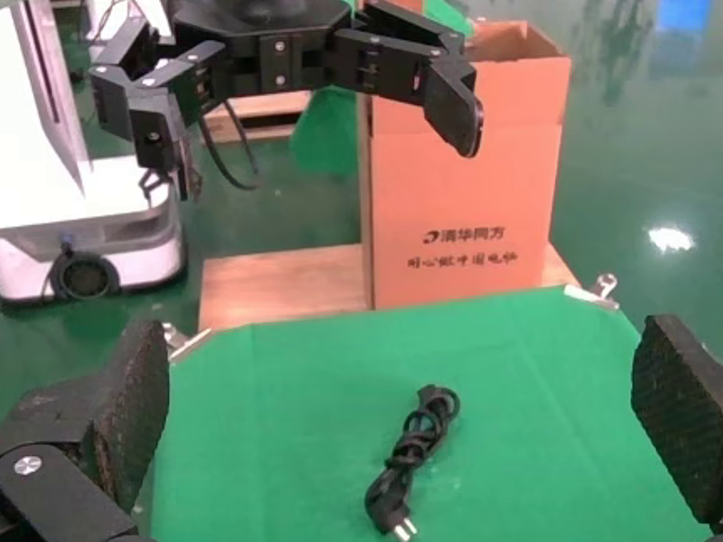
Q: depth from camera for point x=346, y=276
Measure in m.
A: Depth: 2.15 metres.
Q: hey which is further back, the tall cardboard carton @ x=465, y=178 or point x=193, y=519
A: It would be the tall cardboard carton @ x=465, y=178.
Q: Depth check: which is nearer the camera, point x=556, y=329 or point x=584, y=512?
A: Point x=584, y=512.
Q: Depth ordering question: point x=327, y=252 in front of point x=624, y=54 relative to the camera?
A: Yes
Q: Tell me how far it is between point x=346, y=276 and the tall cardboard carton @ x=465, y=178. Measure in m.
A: I get 0.72 metres.
